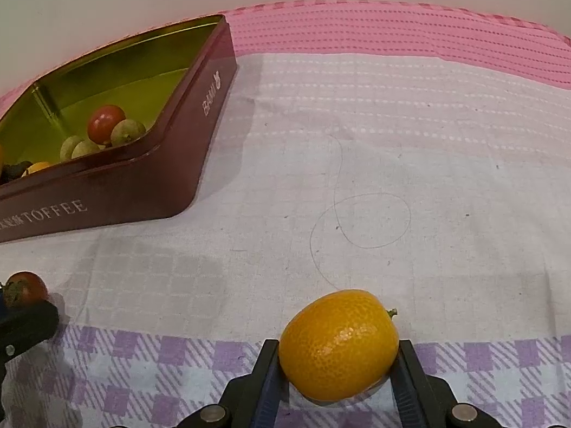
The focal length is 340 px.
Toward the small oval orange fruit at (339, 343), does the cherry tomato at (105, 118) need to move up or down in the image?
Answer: down
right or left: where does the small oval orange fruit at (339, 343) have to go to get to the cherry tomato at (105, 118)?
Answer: left
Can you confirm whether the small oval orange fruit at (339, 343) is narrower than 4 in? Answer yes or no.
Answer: yes
